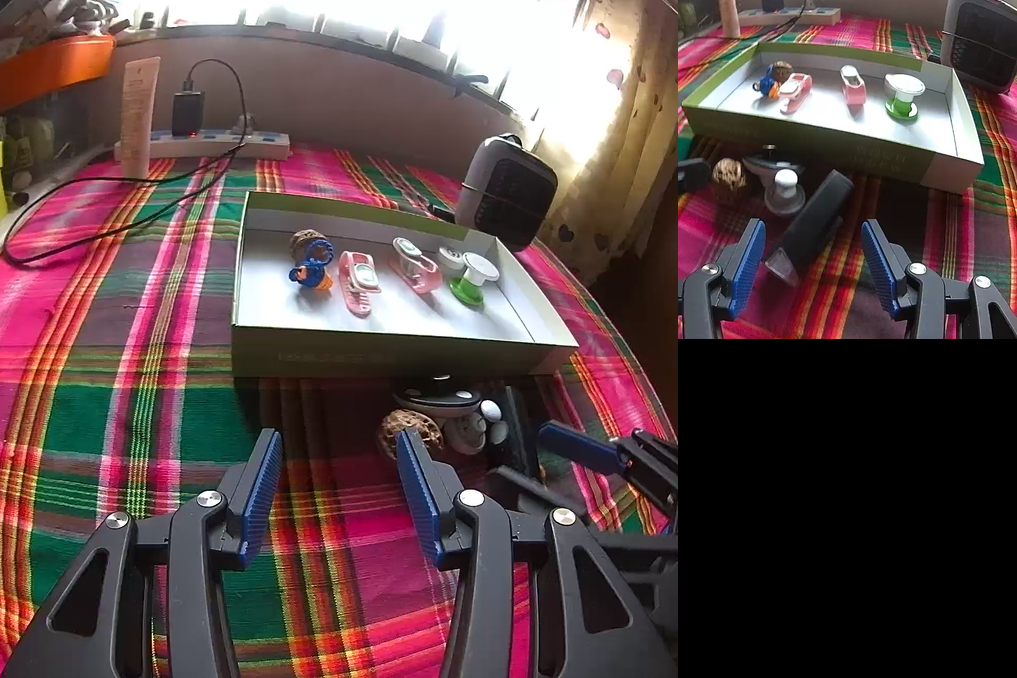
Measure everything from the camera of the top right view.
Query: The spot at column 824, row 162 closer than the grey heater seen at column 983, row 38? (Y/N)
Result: Y.
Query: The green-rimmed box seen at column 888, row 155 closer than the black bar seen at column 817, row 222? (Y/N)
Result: N.
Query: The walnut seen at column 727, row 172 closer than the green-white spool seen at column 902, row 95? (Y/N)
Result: Y.
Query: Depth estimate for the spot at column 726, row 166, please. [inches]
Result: 5.3 in.
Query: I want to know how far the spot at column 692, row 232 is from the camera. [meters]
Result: 0.125 m.
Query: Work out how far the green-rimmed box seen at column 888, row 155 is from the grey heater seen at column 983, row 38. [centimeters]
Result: 23.1 cm.
